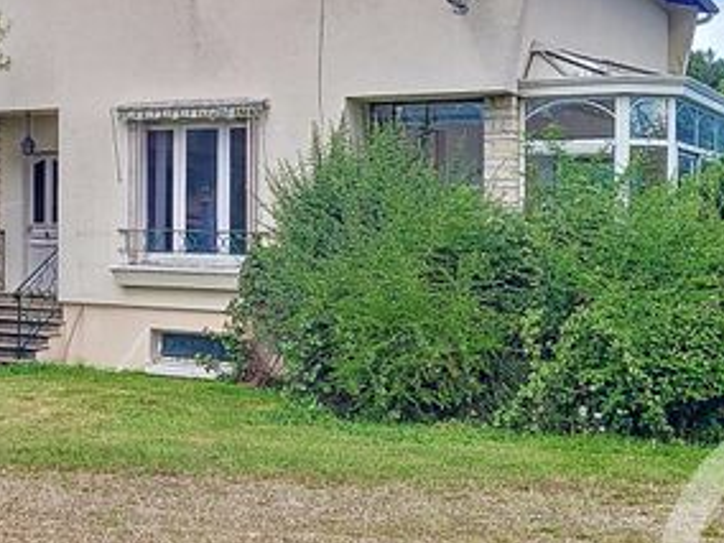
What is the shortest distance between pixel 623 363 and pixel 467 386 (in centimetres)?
143

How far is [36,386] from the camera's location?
1328cm

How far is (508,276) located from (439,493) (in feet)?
12.1

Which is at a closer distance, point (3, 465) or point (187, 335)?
point (3, 465)

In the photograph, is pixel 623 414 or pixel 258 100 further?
pixel 258 100

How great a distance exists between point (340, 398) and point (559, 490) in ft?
12.4

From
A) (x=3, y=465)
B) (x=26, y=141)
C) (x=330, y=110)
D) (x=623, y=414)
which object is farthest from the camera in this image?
(x=26, y=141)

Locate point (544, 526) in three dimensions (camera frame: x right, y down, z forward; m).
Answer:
(1.00, 1.43, 7.34)

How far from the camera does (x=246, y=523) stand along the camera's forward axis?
7.11 meters

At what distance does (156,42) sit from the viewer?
15.8 m

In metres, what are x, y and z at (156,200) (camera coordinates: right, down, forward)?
(-2.67, -0.93, 16.23)

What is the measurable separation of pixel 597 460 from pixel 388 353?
2363 millimetres

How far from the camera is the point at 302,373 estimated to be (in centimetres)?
1208

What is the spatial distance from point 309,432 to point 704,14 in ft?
41.2

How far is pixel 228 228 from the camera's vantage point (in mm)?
15743

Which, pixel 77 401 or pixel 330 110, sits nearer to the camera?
pixel 77 401

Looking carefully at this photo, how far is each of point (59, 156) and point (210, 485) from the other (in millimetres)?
9462

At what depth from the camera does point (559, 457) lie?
961 centimetres

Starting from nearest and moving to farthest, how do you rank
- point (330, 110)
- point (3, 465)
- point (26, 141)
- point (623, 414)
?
1. point (3, 465)
2. point (623, 414)
3. point (330, 110)
4. point (26, 141)

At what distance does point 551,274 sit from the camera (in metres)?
11.2

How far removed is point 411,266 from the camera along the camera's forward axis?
11.4m

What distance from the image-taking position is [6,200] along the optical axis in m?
17.9

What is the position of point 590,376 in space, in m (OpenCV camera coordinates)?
(1.82, 0.84, 10.56)
